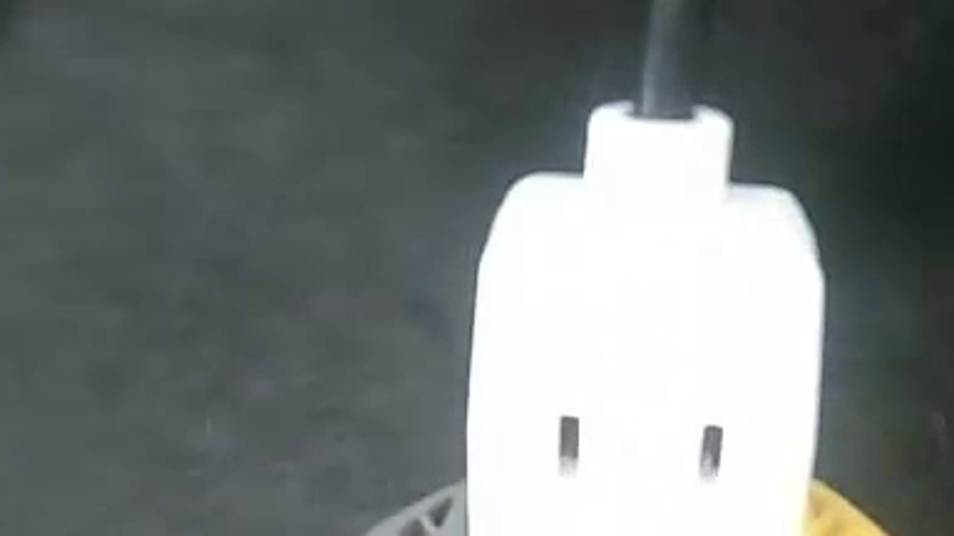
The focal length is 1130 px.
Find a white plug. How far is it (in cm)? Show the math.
Position in the image: (649, 289)
Edge pixels: (471, 399), (816, 421)
Apparent span = √((816 - 471)² + (421 - 399)²) = 346 px
Real span ≈ 3.4 cm
Distance from the camera = focal length × real span / apparent span = 1130 × 3.4 / 346 = 11.1 cm
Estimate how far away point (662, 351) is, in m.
0.109
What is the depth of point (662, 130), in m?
0.110
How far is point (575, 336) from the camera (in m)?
0.109
